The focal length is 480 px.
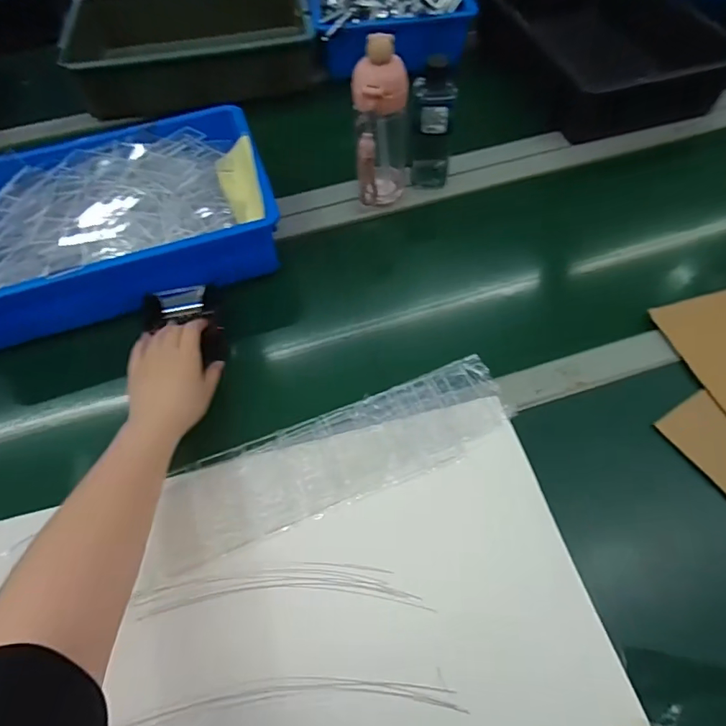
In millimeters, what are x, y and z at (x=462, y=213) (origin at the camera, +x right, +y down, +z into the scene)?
(223, -335, 1072)

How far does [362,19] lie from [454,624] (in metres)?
0.975

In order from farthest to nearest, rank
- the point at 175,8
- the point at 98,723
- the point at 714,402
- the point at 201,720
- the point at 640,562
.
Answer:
1. the point at 175,8
2. the point at 714,402
3. the point at 640,562
4. the point at 201,720
5. the point at 98,723

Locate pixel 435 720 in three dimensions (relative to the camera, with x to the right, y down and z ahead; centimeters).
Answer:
(5.9, 28.7, 38.3)

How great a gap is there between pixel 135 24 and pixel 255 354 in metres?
1.019

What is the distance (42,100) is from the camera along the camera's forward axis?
1002 mm

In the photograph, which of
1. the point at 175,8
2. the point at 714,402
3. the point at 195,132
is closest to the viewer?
the point at 714,402

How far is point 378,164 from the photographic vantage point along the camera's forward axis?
657 millimetres

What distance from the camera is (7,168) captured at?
65.8 cm

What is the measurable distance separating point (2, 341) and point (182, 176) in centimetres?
31.2

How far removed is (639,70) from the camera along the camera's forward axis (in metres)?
0.752

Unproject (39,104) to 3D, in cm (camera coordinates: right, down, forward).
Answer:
(-67.5, -54.0, 99.9)

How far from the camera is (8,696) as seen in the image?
252 millimetres

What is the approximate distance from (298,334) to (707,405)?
56.3 centimetres

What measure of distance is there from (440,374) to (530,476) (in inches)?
5.52

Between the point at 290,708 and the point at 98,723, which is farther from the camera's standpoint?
the point at 290,708

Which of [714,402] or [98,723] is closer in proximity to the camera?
[98,723]

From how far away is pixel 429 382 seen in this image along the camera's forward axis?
522 mm

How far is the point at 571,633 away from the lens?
0.397m

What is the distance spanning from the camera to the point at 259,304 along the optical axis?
675mm

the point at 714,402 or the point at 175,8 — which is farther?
the point at 175,8

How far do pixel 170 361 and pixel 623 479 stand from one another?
0.473 m

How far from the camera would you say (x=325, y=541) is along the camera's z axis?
447 mm
